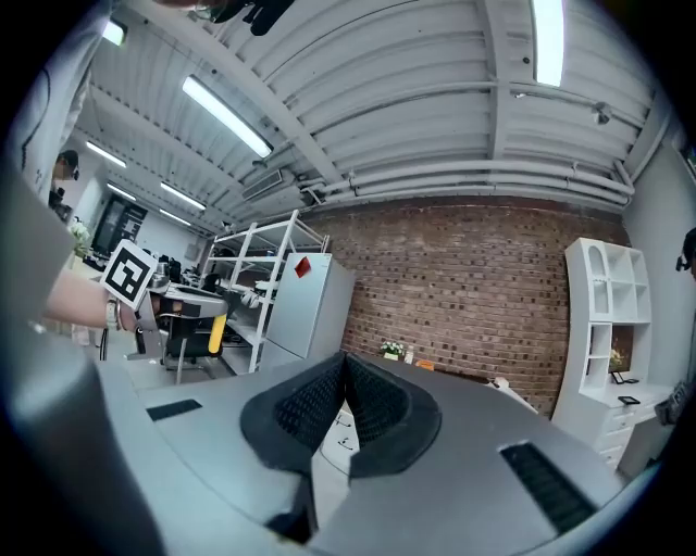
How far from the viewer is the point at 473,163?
1.084 metres

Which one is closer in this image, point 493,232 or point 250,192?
point 493,232

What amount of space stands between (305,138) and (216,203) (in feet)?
11.684

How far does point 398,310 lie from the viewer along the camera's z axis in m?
1.512

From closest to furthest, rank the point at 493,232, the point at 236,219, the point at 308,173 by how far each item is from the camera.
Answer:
the point at 493,232 < the point at 308,173 < the point at 236,219

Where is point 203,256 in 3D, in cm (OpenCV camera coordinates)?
(-593.6, -75.1, 549.2)

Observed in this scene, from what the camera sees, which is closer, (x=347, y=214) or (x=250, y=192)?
(x=347, y=214)

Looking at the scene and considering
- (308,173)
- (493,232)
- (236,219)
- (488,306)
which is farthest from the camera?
(236,219)

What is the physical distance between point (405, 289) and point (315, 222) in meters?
1.723

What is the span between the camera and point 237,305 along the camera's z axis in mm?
1419

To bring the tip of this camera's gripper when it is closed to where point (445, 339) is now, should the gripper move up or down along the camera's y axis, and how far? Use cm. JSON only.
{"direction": "down", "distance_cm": 49.7}

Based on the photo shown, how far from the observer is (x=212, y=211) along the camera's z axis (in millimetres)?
3821

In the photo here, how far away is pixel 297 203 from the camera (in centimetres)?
247.5

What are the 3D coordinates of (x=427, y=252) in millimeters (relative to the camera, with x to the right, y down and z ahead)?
(790, -224, 1531)

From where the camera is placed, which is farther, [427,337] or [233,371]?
[233,371]

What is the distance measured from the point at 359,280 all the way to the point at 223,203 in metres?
4.128

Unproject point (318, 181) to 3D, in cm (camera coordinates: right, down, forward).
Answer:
(-41.2, -128.1, 206.7)

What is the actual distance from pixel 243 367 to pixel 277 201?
248.8cm

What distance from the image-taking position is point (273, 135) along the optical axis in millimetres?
1573

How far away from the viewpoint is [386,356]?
1.327 metres

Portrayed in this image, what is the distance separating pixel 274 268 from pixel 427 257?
1495 millimetres

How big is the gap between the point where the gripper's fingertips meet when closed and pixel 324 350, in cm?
140.3

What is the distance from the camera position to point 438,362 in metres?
1.199

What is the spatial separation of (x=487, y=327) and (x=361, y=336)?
3.798 feet

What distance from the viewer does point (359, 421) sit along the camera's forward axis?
0.270 feet

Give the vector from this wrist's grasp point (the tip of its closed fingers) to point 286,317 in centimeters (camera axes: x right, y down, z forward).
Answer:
(-51.4, 30.8, 121.5)

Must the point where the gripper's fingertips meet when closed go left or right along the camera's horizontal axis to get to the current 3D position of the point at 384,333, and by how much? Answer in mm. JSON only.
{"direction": "right", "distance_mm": 353}
